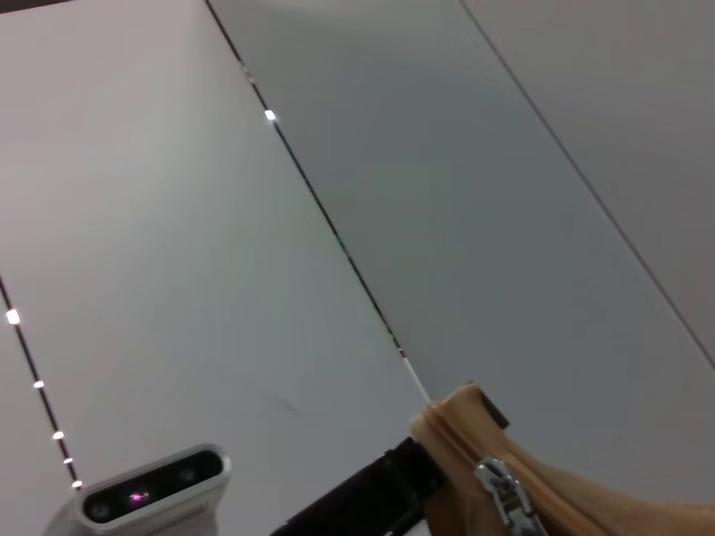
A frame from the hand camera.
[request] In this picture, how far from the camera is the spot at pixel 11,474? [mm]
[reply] 716 mm
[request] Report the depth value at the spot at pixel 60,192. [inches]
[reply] 34 in
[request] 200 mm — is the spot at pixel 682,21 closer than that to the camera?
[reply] no
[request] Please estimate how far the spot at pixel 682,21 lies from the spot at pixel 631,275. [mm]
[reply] 194 mm
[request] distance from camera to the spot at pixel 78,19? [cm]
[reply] 98 cm
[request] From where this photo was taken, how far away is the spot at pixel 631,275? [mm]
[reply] 548 mm
